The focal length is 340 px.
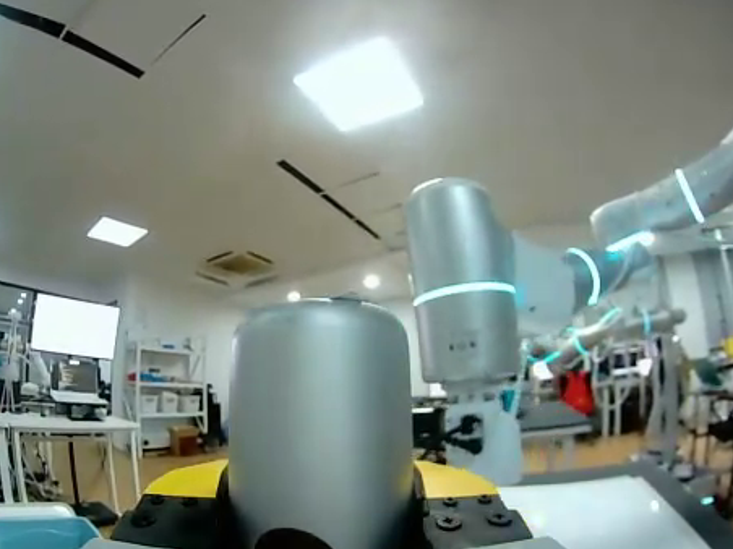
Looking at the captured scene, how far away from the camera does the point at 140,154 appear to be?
209.8cm

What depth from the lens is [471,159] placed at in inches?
103.01

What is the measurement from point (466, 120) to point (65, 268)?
5.307 meters

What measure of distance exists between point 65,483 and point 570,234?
6.109 meters

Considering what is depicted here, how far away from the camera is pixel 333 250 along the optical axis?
4.212 m

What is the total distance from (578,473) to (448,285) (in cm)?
59.3

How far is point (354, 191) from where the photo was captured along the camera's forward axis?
3.029 meters

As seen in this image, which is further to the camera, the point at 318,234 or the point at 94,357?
the point at 318,234

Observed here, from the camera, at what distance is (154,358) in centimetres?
421.5

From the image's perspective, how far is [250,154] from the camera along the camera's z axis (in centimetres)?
239.1

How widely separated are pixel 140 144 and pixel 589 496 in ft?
9.506

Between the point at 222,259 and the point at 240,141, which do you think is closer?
the point at 240,141

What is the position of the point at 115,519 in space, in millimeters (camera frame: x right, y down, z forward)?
(-1581, 1532, 1326)

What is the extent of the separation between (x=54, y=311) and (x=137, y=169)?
1.348m

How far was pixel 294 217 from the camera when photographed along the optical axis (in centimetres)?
338.0

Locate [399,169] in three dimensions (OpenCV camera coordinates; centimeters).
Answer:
(28.5, -87.2, 274.2)

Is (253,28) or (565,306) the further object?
(253,28)

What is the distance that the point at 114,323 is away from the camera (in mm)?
1806

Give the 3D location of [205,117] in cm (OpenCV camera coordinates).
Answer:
(-101.9, -108.1, 192.7)

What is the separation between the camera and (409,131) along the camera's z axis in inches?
90.98

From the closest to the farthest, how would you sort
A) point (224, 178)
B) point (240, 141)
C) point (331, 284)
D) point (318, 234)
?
point (240, 141) < point (224, 178) < point (318, 234) < point (331, 284)

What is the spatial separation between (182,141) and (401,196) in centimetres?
194.9

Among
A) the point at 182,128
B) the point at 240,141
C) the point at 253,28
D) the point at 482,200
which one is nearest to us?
the point at 482,200
